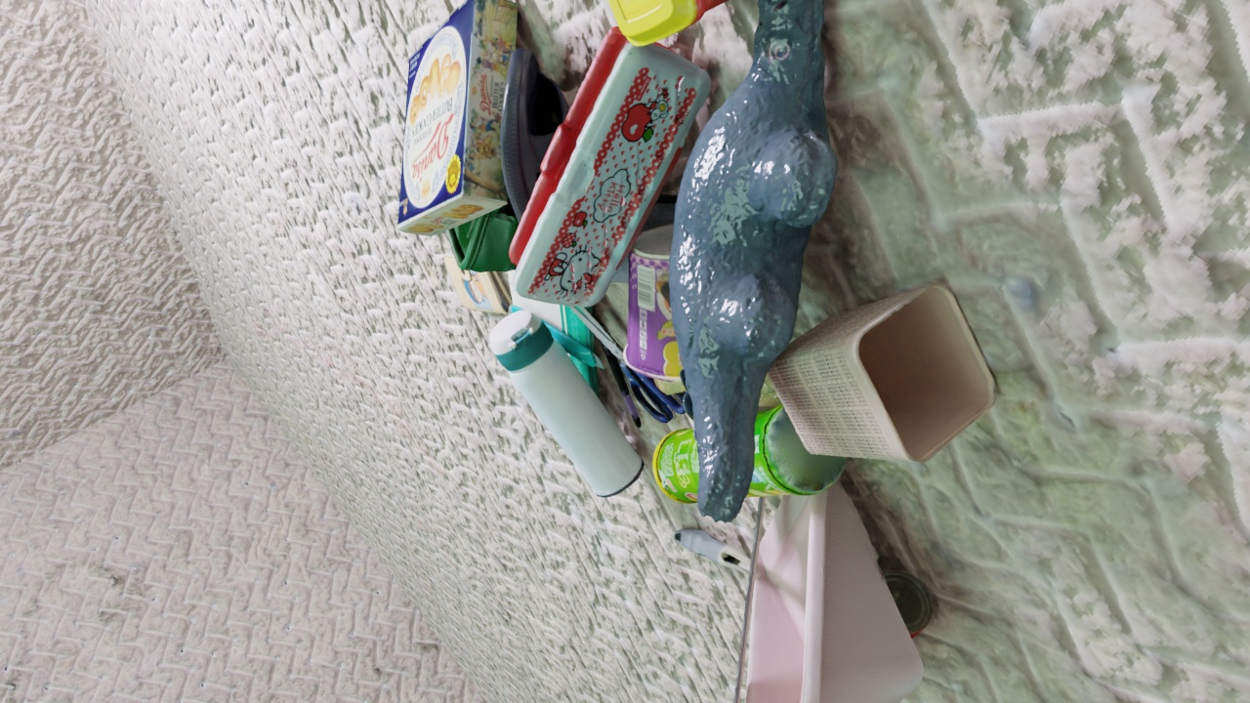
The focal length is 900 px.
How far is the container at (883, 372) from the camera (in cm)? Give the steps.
Opposite edges: (795, 429), (977, 342)
Real span parallel to the image plane ~ 13.5 cm
Span in pixels = sqrt((977 - 795)**2 + (429 - 342)**2) = 202 px
Distance from the camera = focal length * real span / span in pixels = 900 * 13.5 / 202 = 60.1 cm
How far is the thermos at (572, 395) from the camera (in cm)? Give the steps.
Opposite edges: (504, 317), (624, 488)
Real span parallel to the image plane ~ 22.6 cm
Span in pixels = sqrt((624 - 504)**2 + (488 - 317)**2) = 209 px
Distance from the camera = focal length * real span / span in pixels = 900 * 22.6 / 209 = 97.3 cm
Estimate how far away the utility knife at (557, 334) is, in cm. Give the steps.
Opposite edges: (514, 304), (598, 368)
Real span parallel to the image plane ~ 11.5 cm
Span in pixels = sqrt((598 - 514)**2 + (368 - 304)**2) = 106 px
Distance from the camera = focal length * real span / span in pixels = 900 * 11.5 / 106 = 97.6 cm
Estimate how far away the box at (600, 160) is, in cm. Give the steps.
Opposite edges: (674, 52), (549, 303)
Real span parallel to the image plane ~ 20.2 cm
Span in pixels = sqrt((674 - 549)**2 + (303 - 52)**2) = 280 px
Distance from the camera = focal length * real span / span in pixels = 900 * 20.2 / 280 = 64.9 cm
